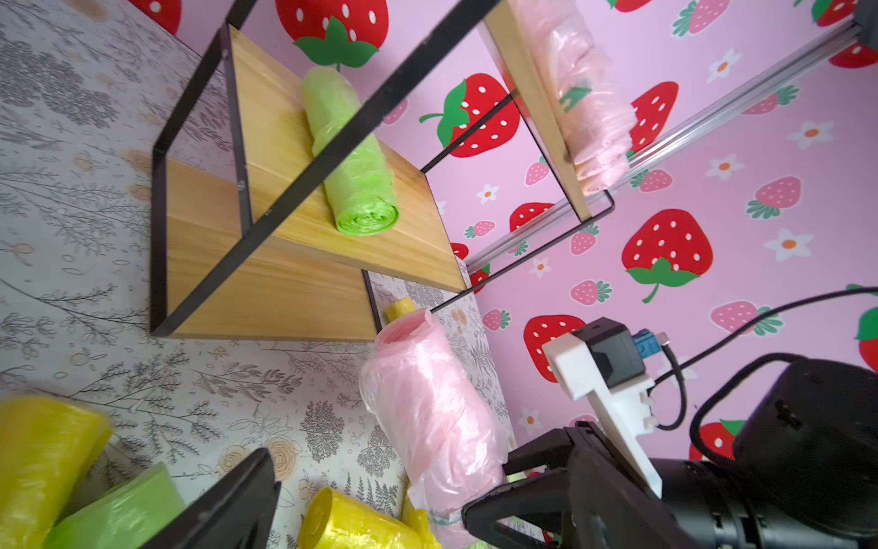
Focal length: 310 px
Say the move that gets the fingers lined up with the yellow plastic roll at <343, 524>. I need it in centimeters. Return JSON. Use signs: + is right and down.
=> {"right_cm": -7.8, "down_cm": 22.2}
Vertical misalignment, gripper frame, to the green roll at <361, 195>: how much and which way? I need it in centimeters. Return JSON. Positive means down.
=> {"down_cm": -3.9}
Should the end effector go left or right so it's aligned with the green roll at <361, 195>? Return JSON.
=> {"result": "left"}
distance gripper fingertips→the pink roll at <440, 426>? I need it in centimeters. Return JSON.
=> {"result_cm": 8.9}
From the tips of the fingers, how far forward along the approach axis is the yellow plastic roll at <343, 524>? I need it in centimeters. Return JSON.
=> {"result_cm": 9.6}
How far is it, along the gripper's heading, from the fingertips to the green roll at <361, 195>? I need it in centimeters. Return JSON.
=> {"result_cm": 17.7}
